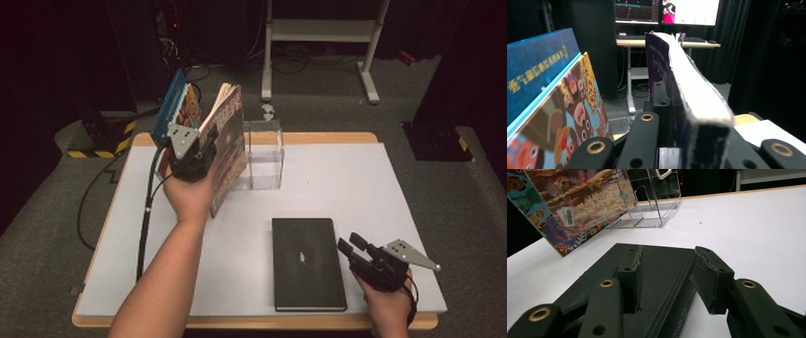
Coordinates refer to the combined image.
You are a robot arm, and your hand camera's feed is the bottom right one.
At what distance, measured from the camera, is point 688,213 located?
0.378 m

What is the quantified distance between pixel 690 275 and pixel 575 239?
13.06 inches

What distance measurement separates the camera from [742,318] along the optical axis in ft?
0.198

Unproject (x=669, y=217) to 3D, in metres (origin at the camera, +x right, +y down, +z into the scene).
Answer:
(0.034, -0.091, 0.387)

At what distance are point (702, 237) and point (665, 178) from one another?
0.185 metres

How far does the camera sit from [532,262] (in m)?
0.393

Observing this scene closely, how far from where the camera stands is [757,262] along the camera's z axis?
0.200 m

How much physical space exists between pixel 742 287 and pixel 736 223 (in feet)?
0.841

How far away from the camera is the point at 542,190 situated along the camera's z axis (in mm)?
312

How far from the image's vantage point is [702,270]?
90 millimetres

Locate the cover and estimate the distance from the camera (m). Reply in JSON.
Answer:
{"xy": [659, 264], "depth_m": 0.191}

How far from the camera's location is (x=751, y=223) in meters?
0.274

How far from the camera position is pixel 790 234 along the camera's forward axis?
0.224 metres

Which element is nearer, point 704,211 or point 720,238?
point 720,238

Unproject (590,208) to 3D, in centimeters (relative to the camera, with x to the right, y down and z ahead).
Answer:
(-16.0, -10.9, 37.2)

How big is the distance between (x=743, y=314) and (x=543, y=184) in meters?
0.399

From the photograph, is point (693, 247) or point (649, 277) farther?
point (693, 247)
